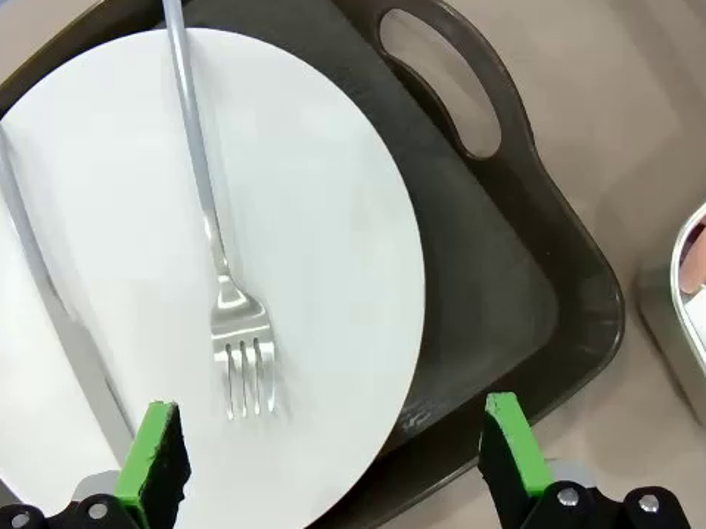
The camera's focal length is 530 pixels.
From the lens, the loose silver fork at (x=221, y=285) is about 9 inches away.
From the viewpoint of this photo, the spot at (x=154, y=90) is 9 inches away.
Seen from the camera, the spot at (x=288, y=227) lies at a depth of 9 inches.
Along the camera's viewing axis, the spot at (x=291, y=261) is 9 inches out.
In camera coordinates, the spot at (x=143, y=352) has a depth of 9 inches.
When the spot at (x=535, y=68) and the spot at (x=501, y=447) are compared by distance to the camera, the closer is the spot at (x=501, y=447).
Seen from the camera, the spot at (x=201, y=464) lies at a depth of 9 inches.
